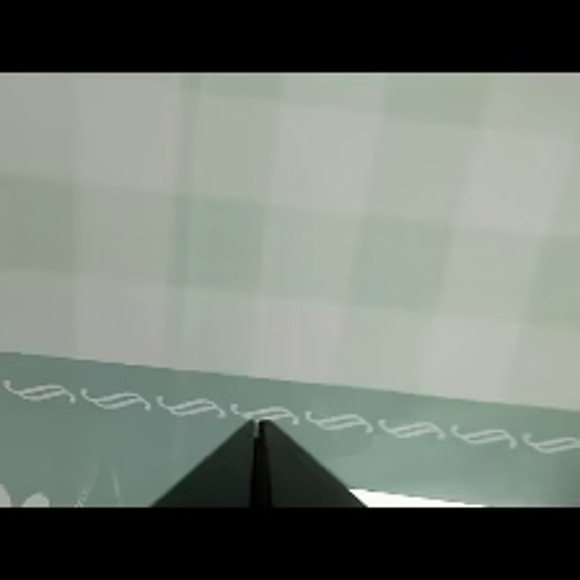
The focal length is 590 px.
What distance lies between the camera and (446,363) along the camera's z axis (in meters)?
0.281

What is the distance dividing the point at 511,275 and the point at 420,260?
4.3cm

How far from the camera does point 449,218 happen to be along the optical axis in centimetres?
25.7

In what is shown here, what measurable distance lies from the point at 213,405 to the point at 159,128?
0.425 ft

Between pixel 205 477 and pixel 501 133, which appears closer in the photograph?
pixel 205 477

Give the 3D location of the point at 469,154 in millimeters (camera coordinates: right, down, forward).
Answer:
(91, -70, 247)

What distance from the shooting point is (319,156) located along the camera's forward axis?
246mm

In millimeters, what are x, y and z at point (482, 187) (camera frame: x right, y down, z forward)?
(98, -57, 252)

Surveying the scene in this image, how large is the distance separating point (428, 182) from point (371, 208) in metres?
0.026

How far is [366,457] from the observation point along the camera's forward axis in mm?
300

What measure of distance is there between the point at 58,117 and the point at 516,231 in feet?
0.652

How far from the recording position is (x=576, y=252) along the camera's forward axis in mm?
264

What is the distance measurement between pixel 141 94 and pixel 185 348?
111mm

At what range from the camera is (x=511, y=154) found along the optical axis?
9.75 inches

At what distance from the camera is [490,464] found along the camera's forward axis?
30.3 cm

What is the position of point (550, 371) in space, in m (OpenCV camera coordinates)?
(0.142, 0.024, 0.284)

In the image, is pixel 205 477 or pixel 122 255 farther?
pixel 122 255

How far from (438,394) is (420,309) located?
47 mm

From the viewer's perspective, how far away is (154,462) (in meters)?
0.300

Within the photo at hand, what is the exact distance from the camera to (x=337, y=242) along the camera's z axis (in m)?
0.258
